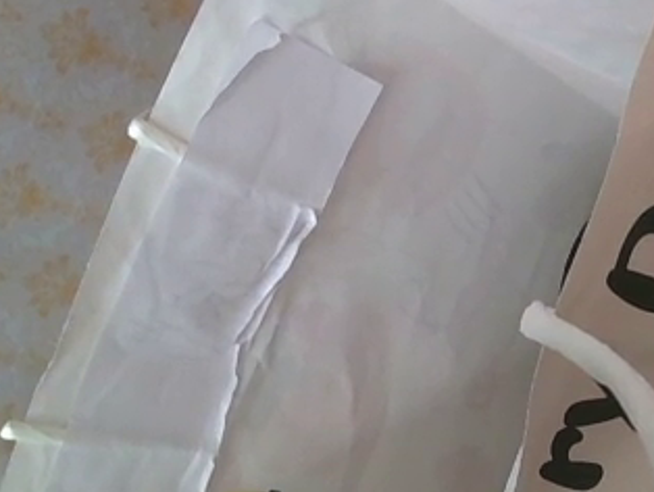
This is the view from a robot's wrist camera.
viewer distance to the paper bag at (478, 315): 28.2 cm
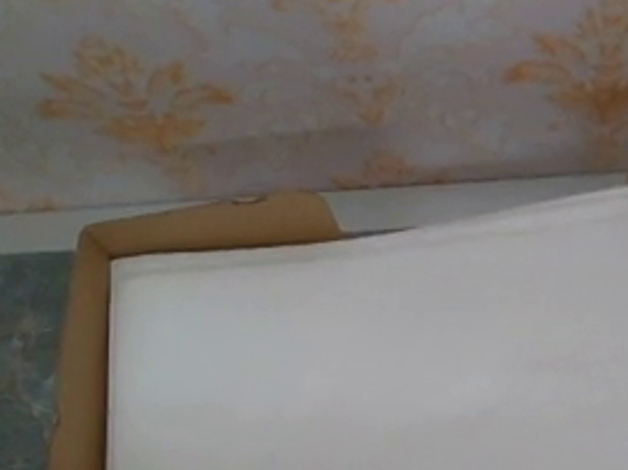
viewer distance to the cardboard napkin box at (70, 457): 22.8 cm
